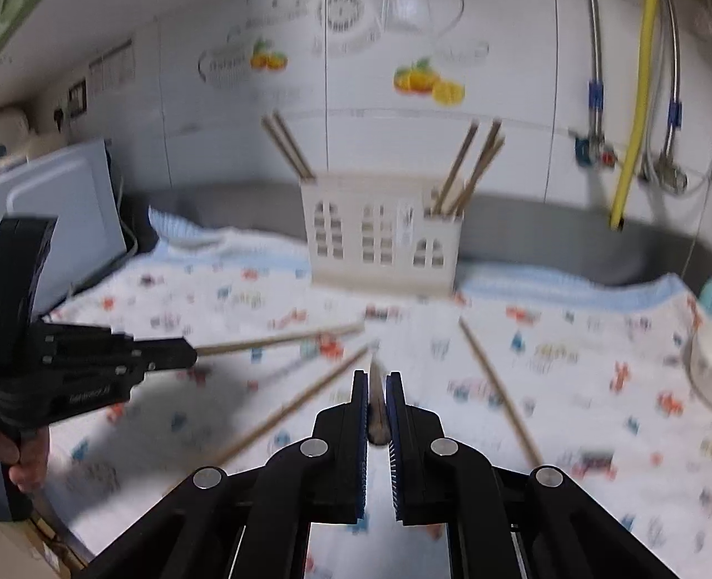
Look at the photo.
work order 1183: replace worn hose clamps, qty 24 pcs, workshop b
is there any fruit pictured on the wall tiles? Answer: yes, there is
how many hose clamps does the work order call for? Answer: it calls for 24 pcs.
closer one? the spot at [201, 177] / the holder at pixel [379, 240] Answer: The holder at pixel [379, 240]
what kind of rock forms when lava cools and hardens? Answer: igneous rock
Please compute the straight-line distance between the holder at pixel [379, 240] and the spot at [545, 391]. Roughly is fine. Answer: 247mm
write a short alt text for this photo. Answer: two black grippers working with thin sticks on a patterned cloth in front of a pale basket.
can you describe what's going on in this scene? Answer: a black gripper is reaching over a table or counter covered with a colorful patterned cloth, where a few thin sticks are lying around. a pale basket with more sticks poking out stands at the back against a tiled wall. another black gripper comes in from the left, with a hand near it.
